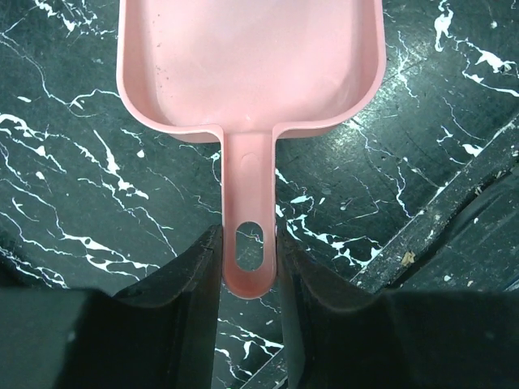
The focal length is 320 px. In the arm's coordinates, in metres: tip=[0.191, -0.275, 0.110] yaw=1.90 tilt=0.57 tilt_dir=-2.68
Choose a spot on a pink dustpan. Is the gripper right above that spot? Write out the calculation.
Pink dustpan: pixel (244, 74)
Spot straight below the gripper: (261, 182)
Error right in the image ≈ -0.007 m
Error up in the image ≈ 0.073 m
Image right, in the arm's axes = (cos(yaw), sin(yaw)) = (cos(1.90), sin(1.90)) = (-0.323, 0.946)
Image up, in the arm's axes = (-sin(yaw), cos(yaw)) = (-0.946, -0.323)
Move = error right × image right + error up × image up = -0.007 × (-0.323, 0.946) + 0.073 × (-0.946, -0.323) = (-0.067, -0.030) m
Target = tip + move = (0.191, -0.275) + (-0.067, -0.030) = (0.124, -0.305) m
Length of the move = √((-0.067)² + (-0.030)²) = 0.073 m
Lined up (within 0.02 m)? 0.073 ≥ 0.02, so no
